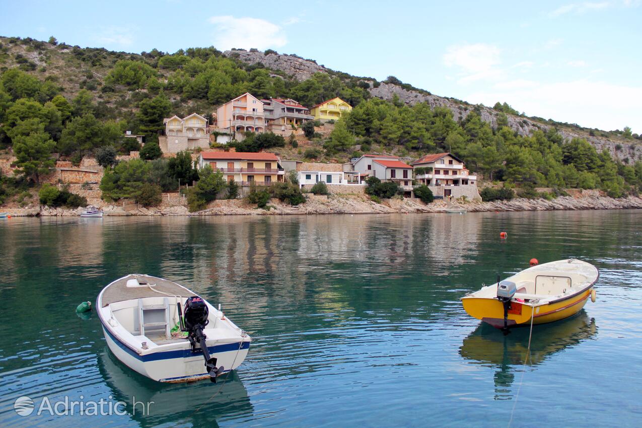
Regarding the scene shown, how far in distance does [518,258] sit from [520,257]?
296mm

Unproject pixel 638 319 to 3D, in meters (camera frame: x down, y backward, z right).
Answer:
(3.26, -13.08, 9.75)

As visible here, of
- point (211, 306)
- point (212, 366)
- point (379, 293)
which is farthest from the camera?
point (379, 293)

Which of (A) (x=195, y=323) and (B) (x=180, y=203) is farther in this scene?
(B) (x=180, y=203)

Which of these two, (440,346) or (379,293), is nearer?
(440,346)

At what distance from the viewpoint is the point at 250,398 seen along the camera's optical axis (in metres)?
8.23

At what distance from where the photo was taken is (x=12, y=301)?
49.2 feet

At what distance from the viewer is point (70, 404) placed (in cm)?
804

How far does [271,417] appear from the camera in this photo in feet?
24.7

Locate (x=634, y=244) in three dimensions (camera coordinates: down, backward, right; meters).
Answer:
(2.15, -29.59, 21.82)

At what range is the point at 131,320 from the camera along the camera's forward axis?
10.5 meters

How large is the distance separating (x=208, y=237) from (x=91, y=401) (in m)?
24.9

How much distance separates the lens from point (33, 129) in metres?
60.9

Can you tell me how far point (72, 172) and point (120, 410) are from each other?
63.0 metres

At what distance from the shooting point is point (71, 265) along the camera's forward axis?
21.4 m

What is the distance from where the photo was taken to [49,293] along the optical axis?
16.1 metres

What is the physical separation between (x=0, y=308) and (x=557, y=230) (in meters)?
40.7

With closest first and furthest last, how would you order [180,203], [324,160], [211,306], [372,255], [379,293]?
[211,306] → [379,293] → [372,255] → [180,203] → [324,160]

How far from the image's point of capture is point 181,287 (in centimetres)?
1237

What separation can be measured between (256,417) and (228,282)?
10631 millimetres

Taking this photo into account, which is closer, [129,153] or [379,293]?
[379,293]

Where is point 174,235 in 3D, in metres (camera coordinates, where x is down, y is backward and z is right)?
(1.74, -33.72, -11.57)

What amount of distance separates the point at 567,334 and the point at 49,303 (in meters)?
16.7
